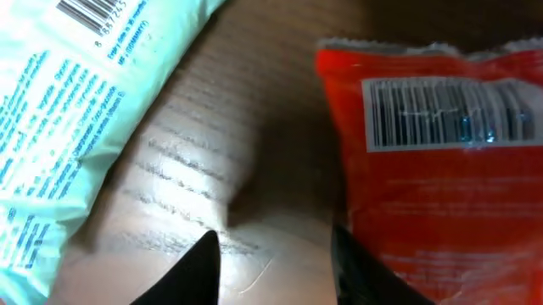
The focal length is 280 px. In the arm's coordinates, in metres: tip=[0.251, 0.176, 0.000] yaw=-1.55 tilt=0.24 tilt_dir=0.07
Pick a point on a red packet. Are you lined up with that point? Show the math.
Red packet: pixel (433, 161)
Going straight down, the gripper lands at: (269, 235)
Gap right in the picture ≈ 0.042 m
Gap up in the picture ≈ 0.037 m
Picture right, in the arm's axes = (cos(yaw), sin(yaw)) = (cos(-1.55), sin(-1.55)) = (0.021, -1.000)
Picture up, in the arm's axes = (-sin(yaw), cos(yaw)) = (1.000, 0.021)
Move = gap right × picture right + gap up × picture up = 0.042 × (0.021, -1.000) + 0.037 × (1.000, 0.021) = (0.038, -0.041) m
New position = tip + move = (0.251, 0.176) + (0.038, -0.041) = (0.289, 0.135) m
Distance to move = √(0.038² + (-0.041)²) = 0.056 m
Lined up (within 0.02 m)? 0.056 ≥ 0.02, so no
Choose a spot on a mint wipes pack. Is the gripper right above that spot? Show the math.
Mint wipes pack: pixel (76, 109)
Going straight down, the gripper lands at: (269, 235)
Gap right in the picture ≈ -0.053 m
Gap up in the picture ≈ 0.049 m
Picture right, in the arm's axes = (cos(yaw), sin(yaw)) = (cos(-1.55), sin(-1.55)) = (0.021, -1.000)
Picture up, in the arm's axes = (-sin(yaw), cos(yaw)) = (1.000, 0.021)
Move = gap right × picture right + gap up × picture up = -0.053 × (0.021, -1.000) + 0.049 × (1.000, 0.021) = (0.048, 0.054) m
New position = tip + move = (0.251, 0.176) + (0.048, 0.054) = (0.299, 0.230) m
Distance to move = √(0.048² + 0.054²) = 0.072 m
Lined up (within 0.02 m)? 0.072 ≥ 0.02, so no
